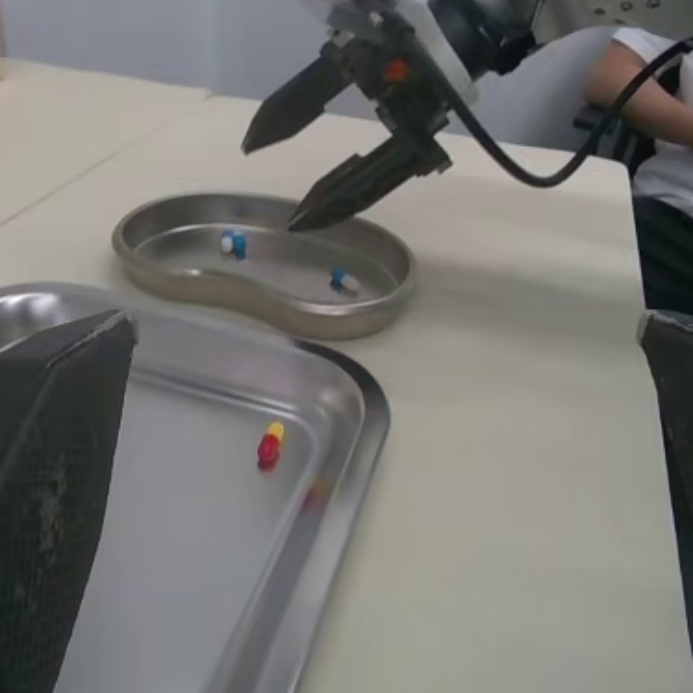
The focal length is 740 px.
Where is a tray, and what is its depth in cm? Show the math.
Pixel: (169, 241)
Endpoints: (120, 222), (409, 298)
Size in the image = √((409 − 120)² + (298 − 222)²) = 299 px
Actual size ≈ 16.9 cm
Depth = focal length × actual size / size in the image = 740 × 16.9 / 299 = 41.8 cm
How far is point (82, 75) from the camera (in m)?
0.74
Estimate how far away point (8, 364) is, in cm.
7.5
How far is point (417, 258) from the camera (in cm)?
44.9
